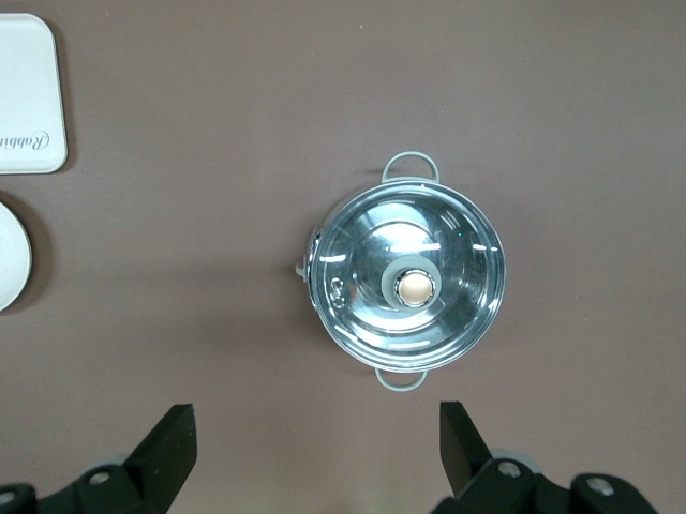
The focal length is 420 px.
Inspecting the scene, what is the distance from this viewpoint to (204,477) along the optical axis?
27.09 inches

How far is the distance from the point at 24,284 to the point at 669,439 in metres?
1.07

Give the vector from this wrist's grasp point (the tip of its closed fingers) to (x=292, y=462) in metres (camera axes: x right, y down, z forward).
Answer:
(-0.078, 0.279, 0.522)

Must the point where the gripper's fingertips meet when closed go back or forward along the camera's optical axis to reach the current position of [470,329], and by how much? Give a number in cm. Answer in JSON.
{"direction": "forward", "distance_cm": 37.0}

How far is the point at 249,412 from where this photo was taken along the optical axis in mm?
674

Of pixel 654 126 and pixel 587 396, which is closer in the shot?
pixel 654 126

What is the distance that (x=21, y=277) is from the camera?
628 millimetres

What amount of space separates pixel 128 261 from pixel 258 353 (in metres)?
0.25

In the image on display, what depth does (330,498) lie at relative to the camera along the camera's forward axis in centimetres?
69.5

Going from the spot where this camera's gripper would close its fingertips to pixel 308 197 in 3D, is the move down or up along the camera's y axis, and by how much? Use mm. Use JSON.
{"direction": "up", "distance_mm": 152}

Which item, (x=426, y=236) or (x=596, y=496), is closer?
(x=596, y=496)

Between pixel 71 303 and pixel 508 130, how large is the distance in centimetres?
72.6

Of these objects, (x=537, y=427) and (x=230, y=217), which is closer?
(x=230, y=217)

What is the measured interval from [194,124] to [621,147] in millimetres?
642

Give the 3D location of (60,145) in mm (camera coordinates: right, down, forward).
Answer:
(-424, -169, 611)

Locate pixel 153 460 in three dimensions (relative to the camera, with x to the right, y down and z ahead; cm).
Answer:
(-5.4, 5.7, 11.6)

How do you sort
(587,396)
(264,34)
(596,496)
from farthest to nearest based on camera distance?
(587,396), (264,34), (596,496)

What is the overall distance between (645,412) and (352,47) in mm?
748

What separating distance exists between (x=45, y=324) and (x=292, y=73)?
21.66 inches

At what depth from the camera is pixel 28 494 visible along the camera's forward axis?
0.10 metres

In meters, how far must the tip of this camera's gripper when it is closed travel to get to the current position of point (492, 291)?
0.41

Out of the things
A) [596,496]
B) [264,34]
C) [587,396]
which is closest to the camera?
[596,496]

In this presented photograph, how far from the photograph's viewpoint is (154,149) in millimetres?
617

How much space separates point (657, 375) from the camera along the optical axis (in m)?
0.67

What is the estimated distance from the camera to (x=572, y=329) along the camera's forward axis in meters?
0.66

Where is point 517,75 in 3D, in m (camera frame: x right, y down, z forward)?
(0.253, -0.271, 0.607)

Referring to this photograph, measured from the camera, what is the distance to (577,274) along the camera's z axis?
64.7 centimetres
